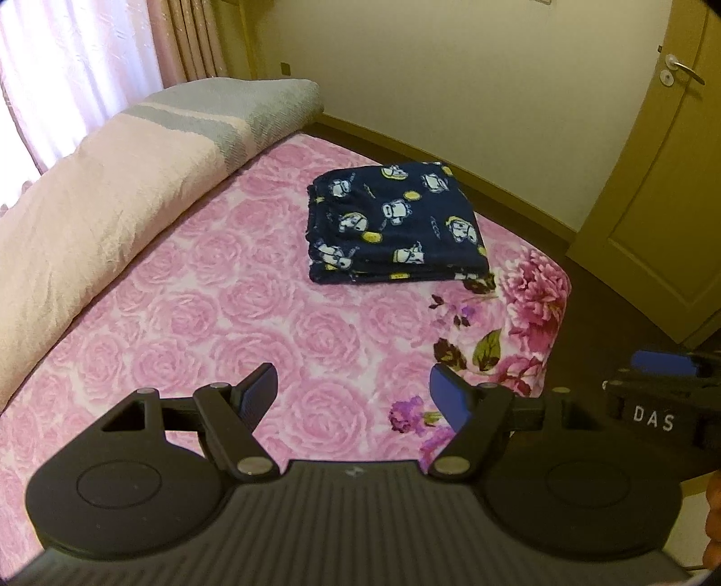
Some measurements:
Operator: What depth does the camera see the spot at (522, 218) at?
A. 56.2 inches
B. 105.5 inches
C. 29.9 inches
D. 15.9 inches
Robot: A. 56.2 inches
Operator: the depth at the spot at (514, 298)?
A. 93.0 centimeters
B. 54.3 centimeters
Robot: B. 54.3 centimeters
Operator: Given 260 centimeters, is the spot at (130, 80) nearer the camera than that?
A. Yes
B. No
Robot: A. Yes
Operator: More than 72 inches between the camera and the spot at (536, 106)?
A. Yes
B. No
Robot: B. No
